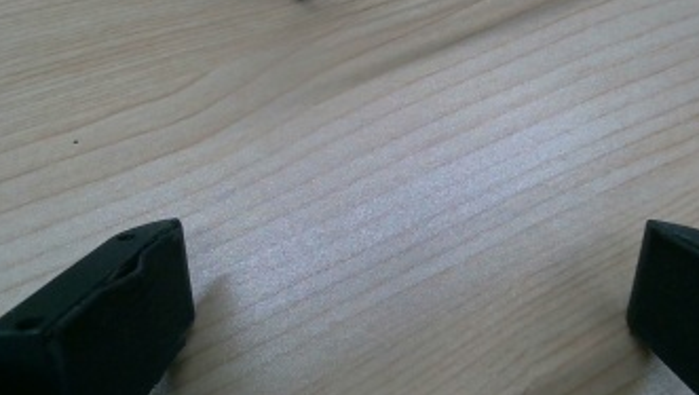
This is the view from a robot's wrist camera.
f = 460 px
Between the surface at (x=119, y=269) and the surface at (x=602, y=123), how far is it? (in cm) Round it. Format: JSON
Answer:
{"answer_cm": 12}
Between the surface at (x=296, y=85) and the surface at (x=605, y=235), how far is it? (in cm) Round it. Format: JSON
Answer:
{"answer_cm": 9}
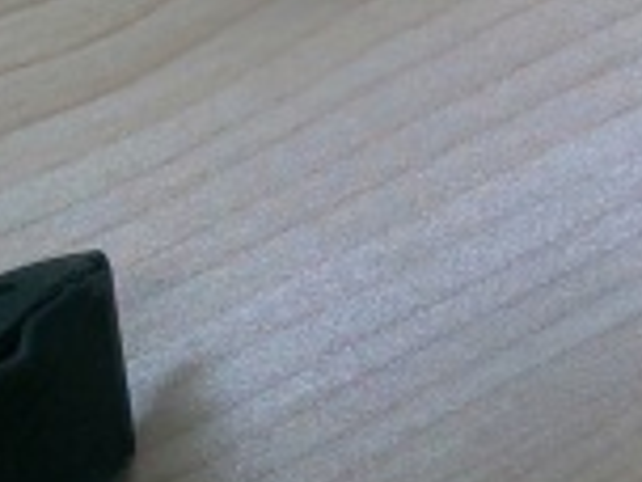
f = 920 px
Between the surface at (x=432, y=116) and the surface at (x=221, y=19), how far is it? (in cm) Round it. Format: JSON
Answer:
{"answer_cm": 3}
Between the surface at (x=238, y=382) and the surface at (x=597, y=386), how far is it? (in cm) Round it. Format: JSON
Answer:
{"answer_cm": 4}
